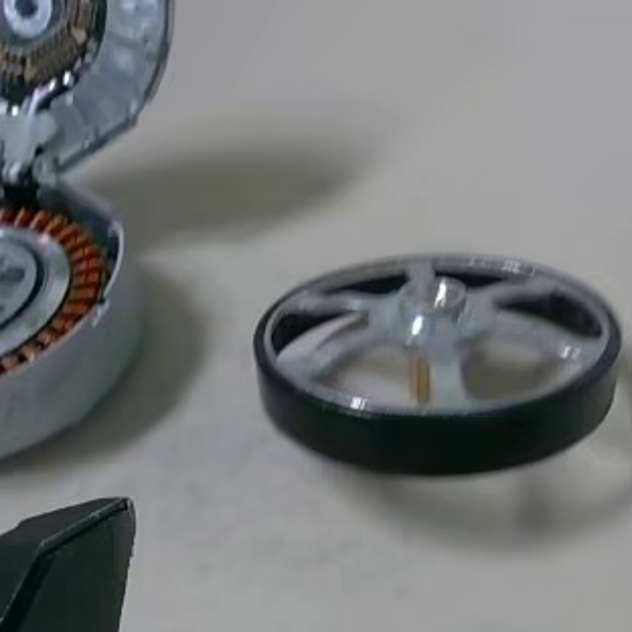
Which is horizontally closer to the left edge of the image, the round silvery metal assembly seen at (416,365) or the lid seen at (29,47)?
The lid
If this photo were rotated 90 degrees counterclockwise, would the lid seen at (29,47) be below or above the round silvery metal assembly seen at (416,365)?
Below
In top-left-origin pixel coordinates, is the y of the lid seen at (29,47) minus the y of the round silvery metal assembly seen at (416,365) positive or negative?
Negative
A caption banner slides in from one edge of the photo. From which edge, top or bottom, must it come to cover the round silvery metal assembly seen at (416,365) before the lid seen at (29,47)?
Bottom
